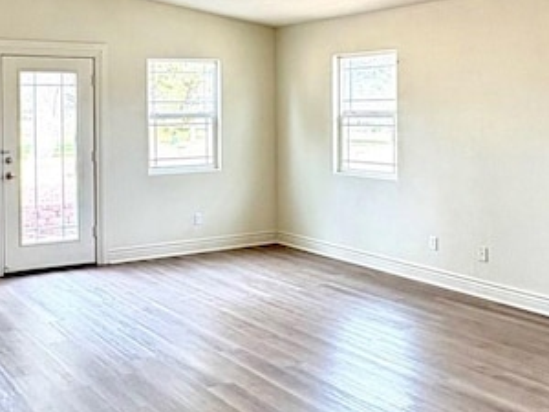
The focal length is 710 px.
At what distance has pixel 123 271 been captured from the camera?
6.45m

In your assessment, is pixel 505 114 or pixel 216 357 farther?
pixel 505 114

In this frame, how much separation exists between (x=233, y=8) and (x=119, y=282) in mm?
2838

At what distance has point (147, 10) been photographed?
673cm

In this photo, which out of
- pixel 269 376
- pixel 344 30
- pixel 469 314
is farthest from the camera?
pixel 344 30

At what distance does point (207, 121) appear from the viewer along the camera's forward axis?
7.33m

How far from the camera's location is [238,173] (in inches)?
299

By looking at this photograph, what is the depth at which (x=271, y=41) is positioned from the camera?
7.62 metres

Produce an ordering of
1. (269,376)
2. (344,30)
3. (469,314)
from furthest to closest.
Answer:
(344,30)
(469,314)
(269,376)

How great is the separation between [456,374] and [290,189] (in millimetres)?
3809

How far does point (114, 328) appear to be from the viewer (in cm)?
480

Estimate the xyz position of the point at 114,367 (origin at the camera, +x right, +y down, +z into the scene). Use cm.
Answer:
(-92, 91, 408)

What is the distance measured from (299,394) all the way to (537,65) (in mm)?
3025

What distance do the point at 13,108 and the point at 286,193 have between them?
10.0 feet

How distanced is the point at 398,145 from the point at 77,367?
11.6ft

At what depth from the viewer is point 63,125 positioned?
6.36 meters

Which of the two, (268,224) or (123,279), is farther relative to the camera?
(268,224)

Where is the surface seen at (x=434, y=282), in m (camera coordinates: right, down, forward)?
(1.30, 0.62, 6.16)

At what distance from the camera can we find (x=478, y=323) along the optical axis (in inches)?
202

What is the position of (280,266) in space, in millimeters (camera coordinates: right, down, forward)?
(45, 555, 6802)

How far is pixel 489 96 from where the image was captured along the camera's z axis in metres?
5.61

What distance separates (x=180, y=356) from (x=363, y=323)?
1.39 m

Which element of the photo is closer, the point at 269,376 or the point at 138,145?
the point at 269,376
